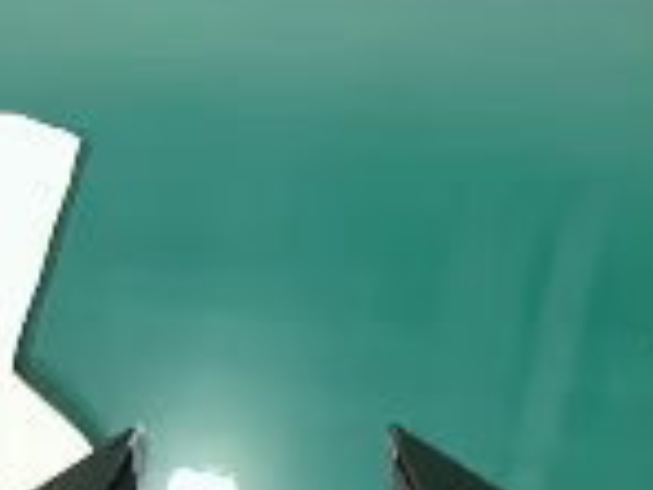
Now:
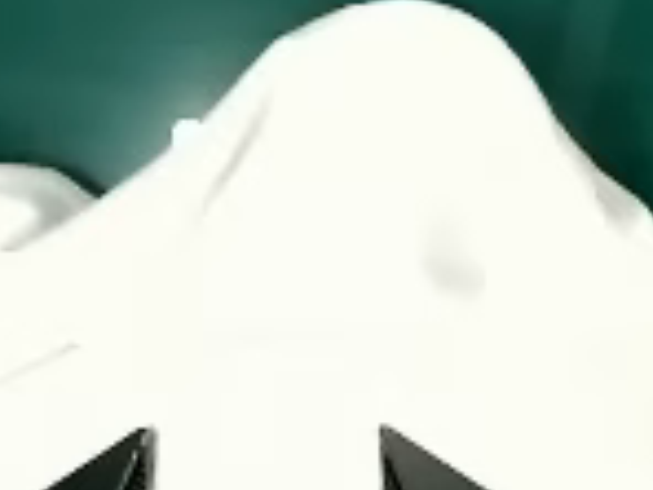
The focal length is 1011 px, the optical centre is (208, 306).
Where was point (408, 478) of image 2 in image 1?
on the gripper
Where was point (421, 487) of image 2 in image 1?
on the gripper
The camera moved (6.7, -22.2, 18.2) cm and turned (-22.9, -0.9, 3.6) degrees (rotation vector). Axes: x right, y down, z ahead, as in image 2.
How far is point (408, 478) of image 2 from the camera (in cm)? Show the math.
In image 1: it moves with the camera, so can't triangulate
Depth by eye ≈ 15.4 cm
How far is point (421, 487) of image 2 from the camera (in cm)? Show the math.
In image 1: it moves with the camera, so can't triangulate
Depth by eye ≈ 14.8 cm
